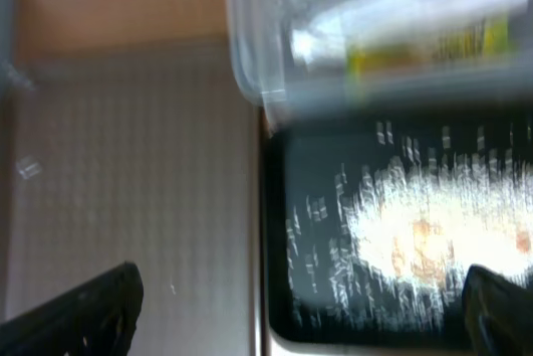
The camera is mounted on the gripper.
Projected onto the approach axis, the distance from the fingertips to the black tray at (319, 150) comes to 21 centimeters.
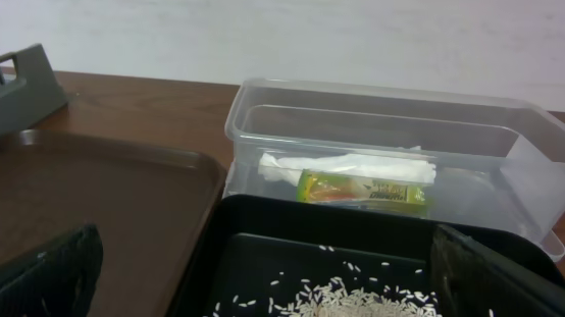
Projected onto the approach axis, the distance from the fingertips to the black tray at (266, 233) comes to 17 centimeters.
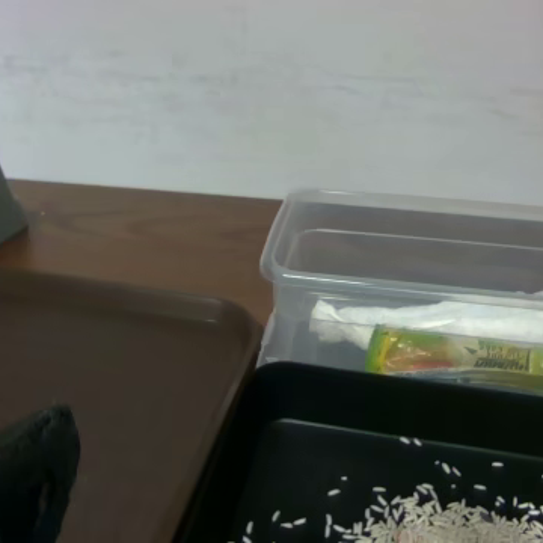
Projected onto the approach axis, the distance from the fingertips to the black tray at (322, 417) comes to 17 centimeters.
